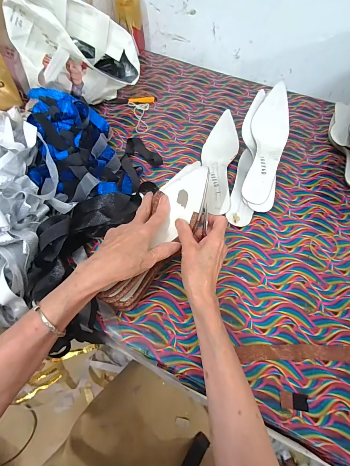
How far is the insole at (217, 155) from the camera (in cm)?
54.5
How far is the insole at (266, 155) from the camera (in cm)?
50.9
